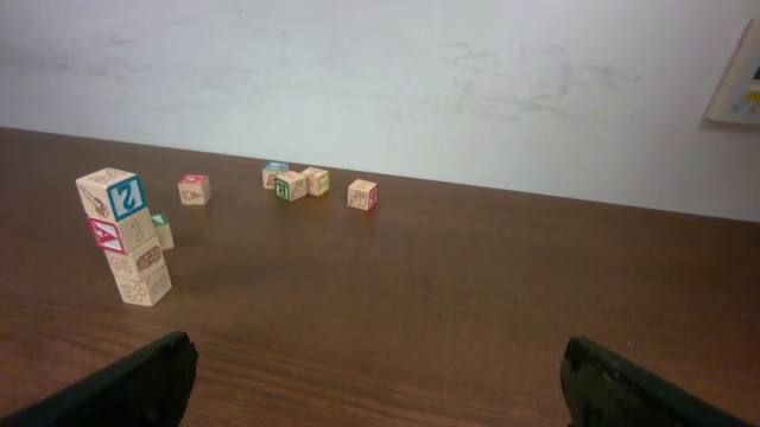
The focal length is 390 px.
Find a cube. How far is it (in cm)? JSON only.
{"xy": [112, 193], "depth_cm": 28.3}
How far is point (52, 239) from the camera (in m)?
0.423
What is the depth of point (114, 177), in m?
0.292
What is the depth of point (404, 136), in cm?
61.1
